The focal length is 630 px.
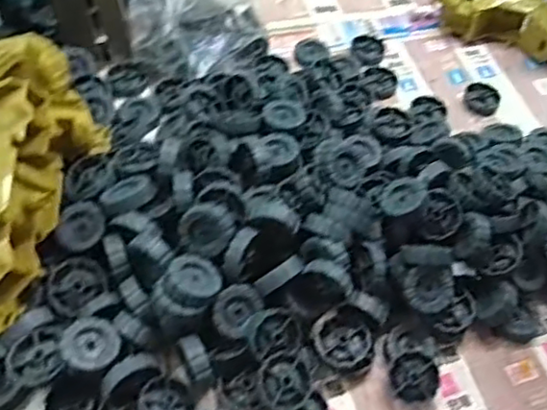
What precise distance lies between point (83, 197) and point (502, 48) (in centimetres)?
46.8

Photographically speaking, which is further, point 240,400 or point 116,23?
point 116,23

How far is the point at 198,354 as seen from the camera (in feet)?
1.469

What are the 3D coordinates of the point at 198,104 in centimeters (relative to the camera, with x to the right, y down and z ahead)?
(-6.6, -9.1, 57.8)

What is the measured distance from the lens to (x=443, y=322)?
0.478 m

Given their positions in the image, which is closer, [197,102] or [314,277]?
[314,277]

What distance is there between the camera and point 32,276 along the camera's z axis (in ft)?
1.580

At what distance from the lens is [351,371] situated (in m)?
0.468

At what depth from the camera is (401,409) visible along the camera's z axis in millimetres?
456

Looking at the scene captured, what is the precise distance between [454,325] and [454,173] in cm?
13.0

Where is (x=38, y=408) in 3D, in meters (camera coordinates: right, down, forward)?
(-0.158, 0.139, 0.457)

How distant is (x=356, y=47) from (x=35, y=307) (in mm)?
416

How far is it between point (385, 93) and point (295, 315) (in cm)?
28.4

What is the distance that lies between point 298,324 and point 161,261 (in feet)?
0.356

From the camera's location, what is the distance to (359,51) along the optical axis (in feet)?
2.245

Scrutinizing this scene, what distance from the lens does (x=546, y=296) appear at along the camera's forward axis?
0.508m

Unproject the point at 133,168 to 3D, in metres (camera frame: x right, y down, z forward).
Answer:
(-0.110, -0.029, 0.517)

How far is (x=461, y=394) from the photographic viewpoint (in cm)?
46.4

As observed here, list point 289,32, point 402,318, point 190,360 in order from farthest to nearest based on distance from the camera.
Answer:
point 289,32, point 402,318, point 190,360

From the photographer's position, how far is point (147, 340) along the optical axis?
45.5 cm

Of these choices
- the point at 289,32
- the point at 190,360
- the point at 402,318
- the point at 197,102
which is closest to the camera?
the point at 190,360

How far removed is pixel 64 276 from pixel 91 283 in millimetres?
20

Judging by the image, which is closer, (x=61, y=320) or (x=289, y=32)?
(x=61, y=320)
